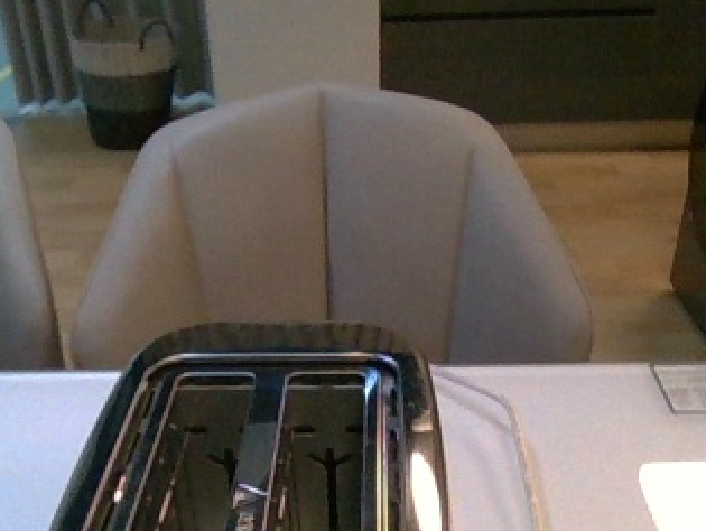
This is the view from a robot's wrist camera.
(1) Kindly provide the distance between point (680, 523) and point (131, 258). In cm, please. Leave out the unit.
Solution: 54.3
(2) Ranking point (131, 258) and point (276, 402) by distance from the camera, which comes out farther?
Solution: point (131, 258)
(3) distance camera point (680, 523)
In cm, please. Leave out the unit.
Solution: 60.4
(4) distance camera point (500, 377)
In cm, please. Leave out the unit.
Solution: 77.5
